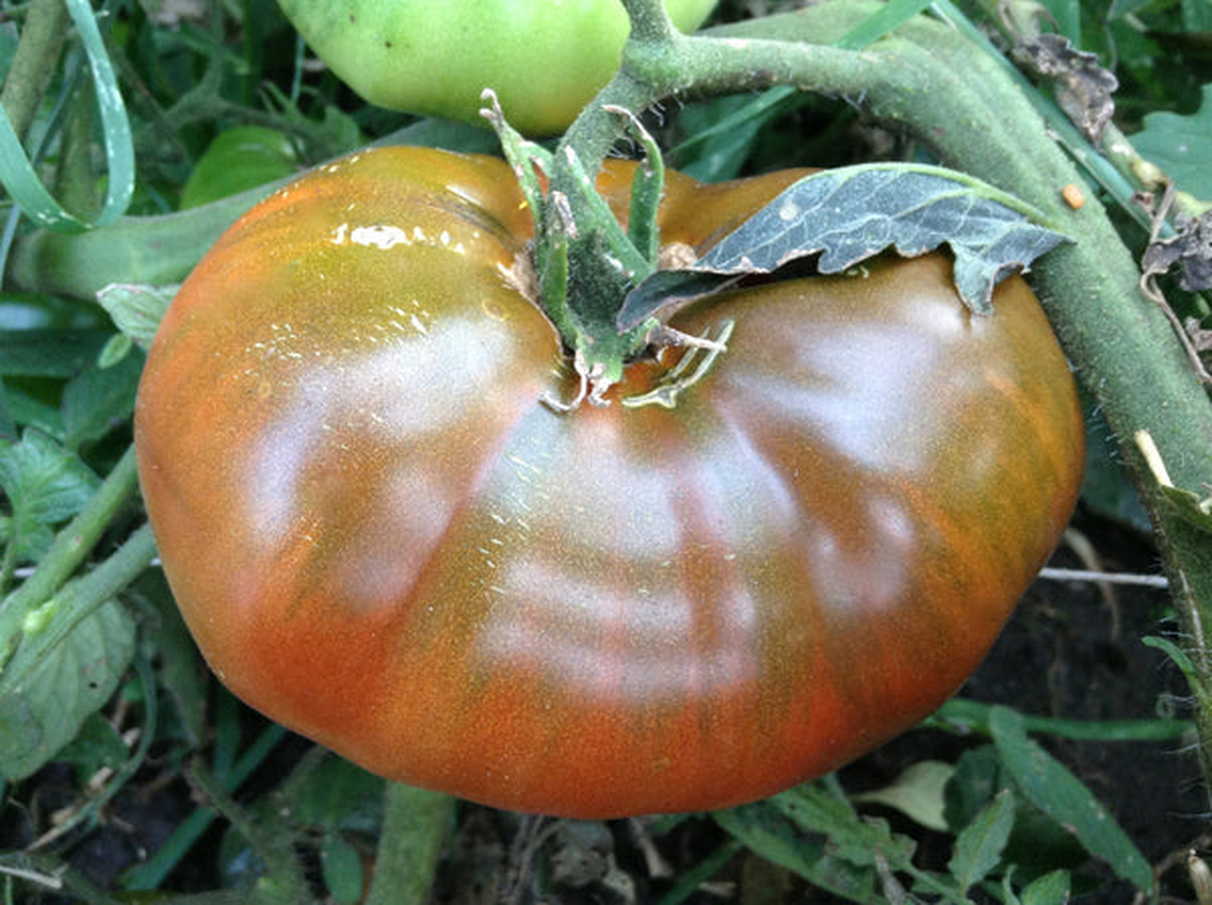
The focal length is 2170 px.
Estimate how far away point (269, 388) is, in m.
0.254
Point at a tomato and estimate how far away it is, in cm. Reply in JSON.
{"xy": [590, 520], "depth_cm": 25.0}
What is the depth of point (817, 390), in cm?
25.8
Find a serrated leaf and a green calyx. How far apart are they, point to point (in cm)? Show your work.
Serrated leaf: at (865, 233), depth ≈ 26.7 cm
Green calyx: at (588, 249), depth ≈ 25.9 cm
Gap in the image plane ≈ 3.4 cm
Depth gap = 26.7 - 25.9 = 0.8 cm
Distance = √(gap in the image plane² + depth gap²) = √(3.4² + 0.8²) = 3.5 cm
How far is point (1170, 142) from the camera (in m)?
0.308
